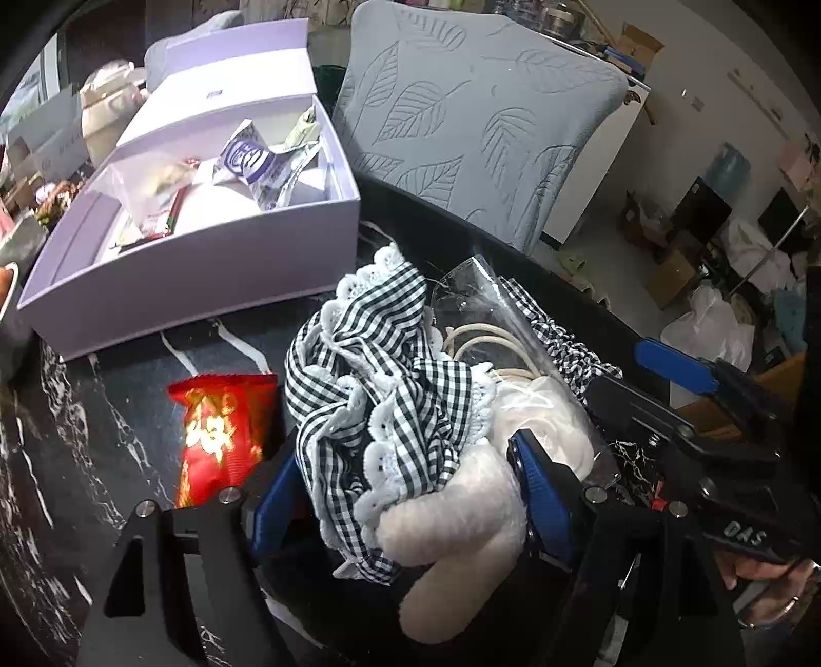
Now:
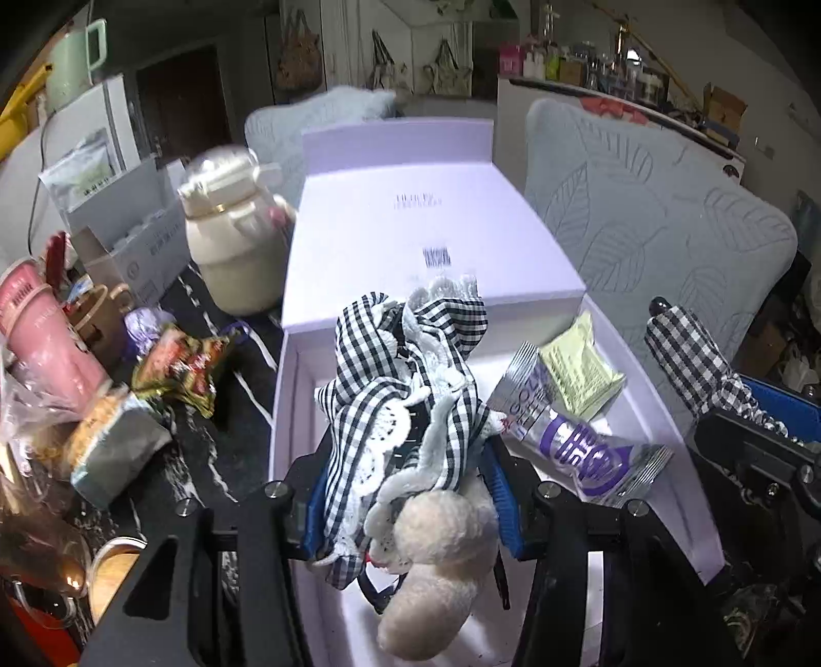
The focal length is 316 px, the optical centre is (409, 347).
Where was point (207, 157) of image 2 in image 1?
[101, 68]
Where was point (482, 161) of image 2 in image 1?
[297, 47]
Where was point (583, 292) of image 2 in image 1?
[313, 94]
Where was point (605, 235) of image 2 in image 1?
[409, 92]
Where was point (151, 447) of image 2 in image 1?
[33, 249]
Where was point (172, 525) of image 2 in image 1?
on the gripper
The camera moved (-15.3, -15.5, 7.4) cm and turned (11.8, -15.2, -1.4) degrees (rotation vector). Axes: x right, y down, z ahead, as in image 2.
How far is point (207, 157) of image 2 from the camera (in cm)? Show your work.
Match in image 1: (101, 68)
Lens distortion: too large to triangulate
Depth ≈ 20.0 cm
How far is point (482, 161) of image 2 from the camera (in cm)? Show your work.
Match in image 1: (297, 47)
Lens distortion: too large to triangulate
Depth ≈ 32.6 cm
